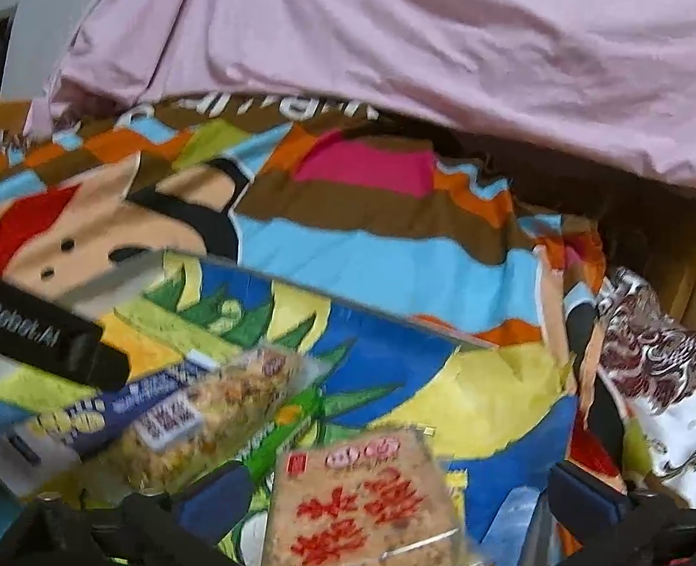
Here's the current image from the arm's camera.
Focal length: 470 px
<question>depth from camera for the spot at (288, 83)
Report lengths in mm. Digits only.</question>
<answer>600</answer>
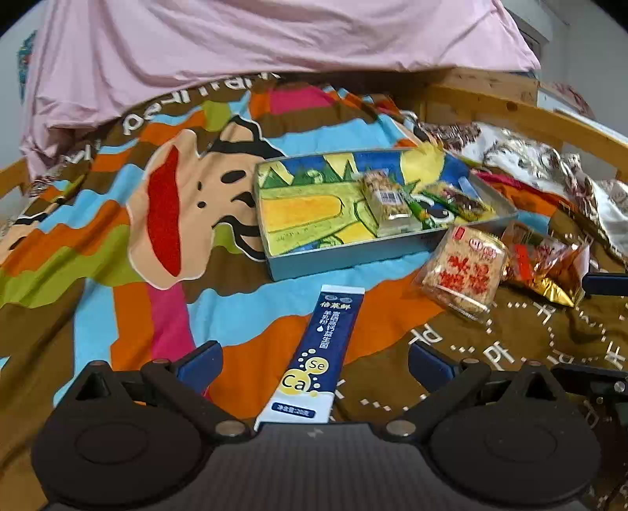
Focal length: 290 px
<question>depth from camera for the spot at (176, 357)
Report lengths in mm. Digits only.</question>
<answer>199</answer>
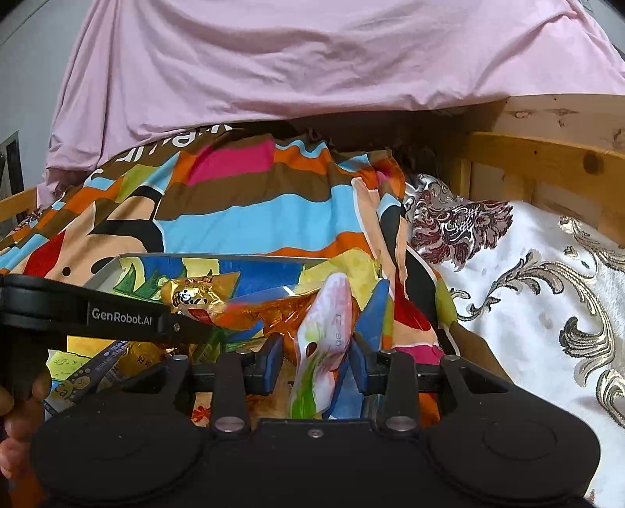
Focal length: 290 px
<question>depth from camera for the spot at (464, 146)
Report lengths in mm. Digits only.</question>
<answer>463</answer>
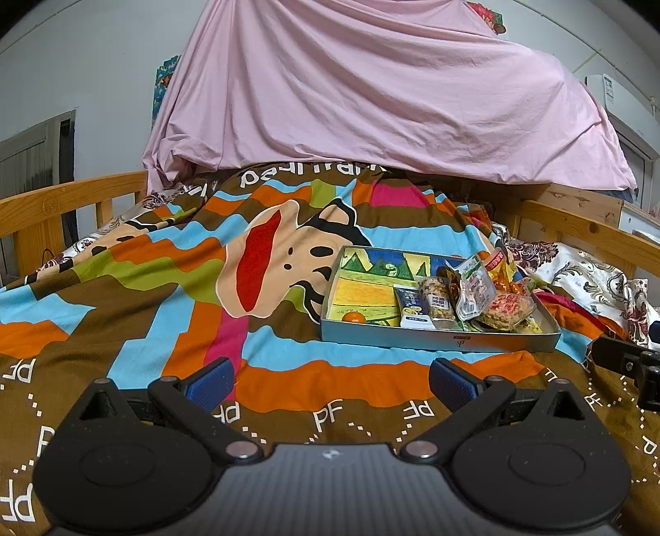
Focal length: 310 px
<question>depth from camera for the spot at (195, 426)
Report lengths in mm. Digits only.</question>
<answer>62</answer>
